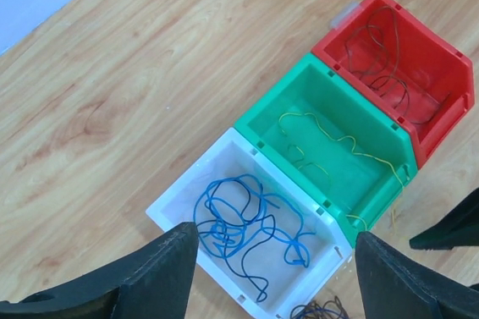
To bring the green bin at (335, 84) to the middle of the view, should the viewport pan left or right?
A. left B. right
B. right
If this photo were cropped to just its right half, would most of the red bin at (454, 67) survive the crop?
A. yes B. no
A. yes
